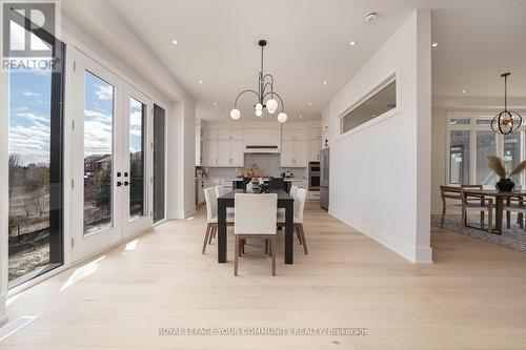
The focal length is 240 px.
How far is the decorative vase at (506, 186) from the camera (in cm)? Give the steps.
Endpoints: (495, 185), (514, 185)
Actual size ≈ 33.3 cm
Apparent size = 514 − 495 = 19 px
Depth = focal length × actual size ÷ apparent size = 240 × 33.3 ÷ 19 = 420.6 cm
